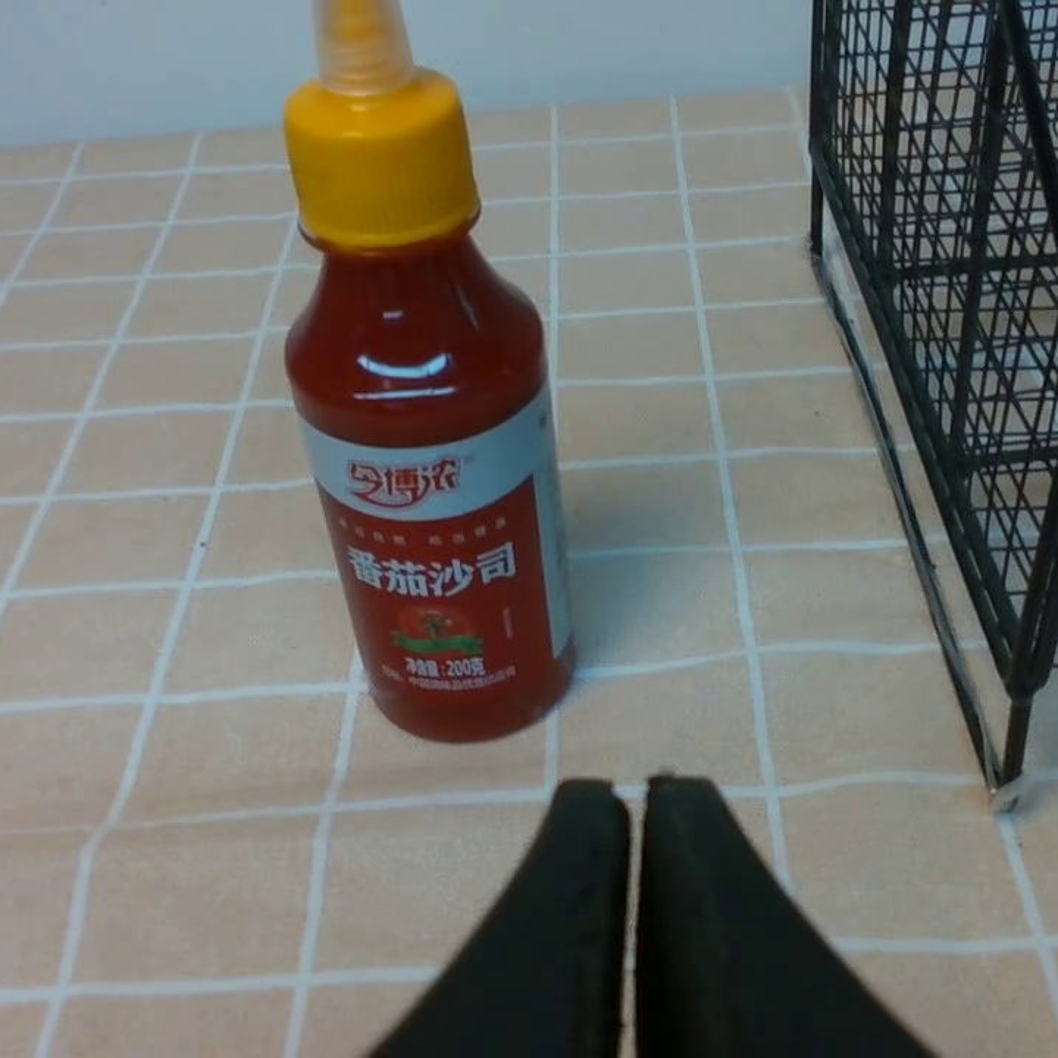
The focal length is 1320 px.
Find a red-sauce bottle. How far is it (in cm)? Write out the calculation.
Pixel: (432, 443)
Endpoints: (289, 382), (545, 357)
Size in pixels = sqrt((545 - 289)^2 + (382 - 357)^2) = 257 px
Actual size: about 5.0 cm
Distance = focal length * actual size / size in pixels = 1320 * 5.0 / 257 = 25.7 cm
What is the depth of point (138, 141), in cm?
56.6
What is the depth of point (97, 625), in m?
0.35
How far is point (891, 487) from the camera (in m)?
0.37
